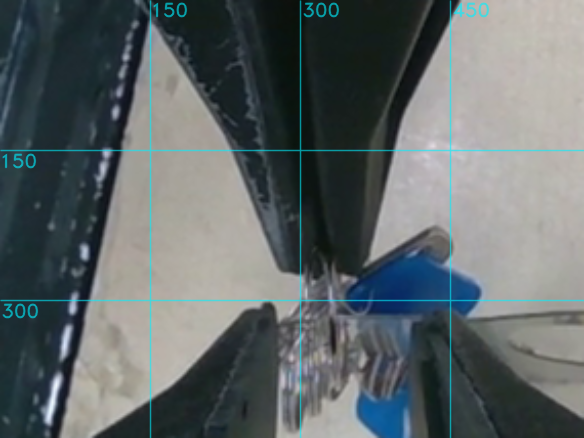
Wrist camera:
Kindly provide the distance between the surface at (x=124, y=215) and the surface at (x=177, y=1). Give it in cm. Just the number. 27.7
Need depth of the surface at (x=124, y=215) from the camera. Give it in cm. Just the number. 39.3
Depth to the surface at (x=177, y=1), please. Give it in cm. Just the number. 12.1
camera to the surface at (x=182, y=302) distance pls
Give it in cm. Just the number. 37.1
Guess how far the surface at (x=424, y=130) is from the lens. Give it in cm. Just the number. 33.8
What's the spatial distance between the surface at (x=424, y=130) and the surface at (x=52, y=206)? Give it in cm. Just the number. 16.1
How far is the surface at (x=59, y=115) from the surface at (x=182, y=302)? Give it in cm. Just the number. 10.4
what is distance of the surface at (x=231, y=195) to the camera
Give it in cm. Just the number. 37.1
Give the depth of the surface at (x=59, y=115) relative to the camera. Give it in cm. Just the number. 41.6
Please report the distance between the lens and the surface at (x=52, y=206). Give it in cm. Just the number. 40.6
